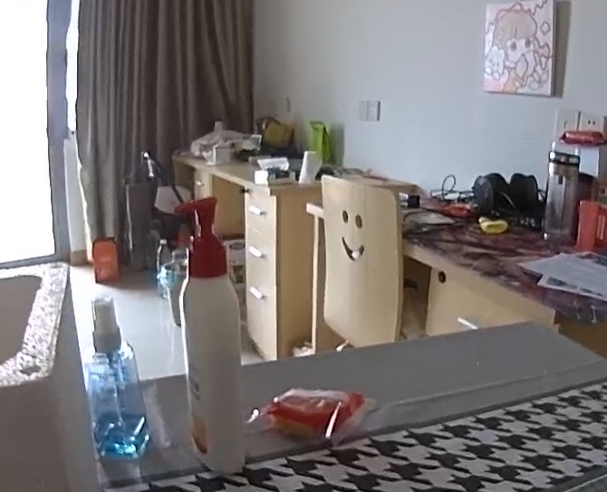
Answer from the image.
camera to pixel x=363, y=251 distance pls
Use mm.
1229 mm.

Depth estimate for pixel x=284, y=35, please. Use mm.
3133 mm.

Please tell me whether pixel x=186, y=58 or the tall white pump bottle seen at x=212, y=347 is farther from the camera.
Pixel x=186, y=58.

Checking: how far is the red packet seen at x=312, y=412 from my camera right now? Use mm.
421 mm.

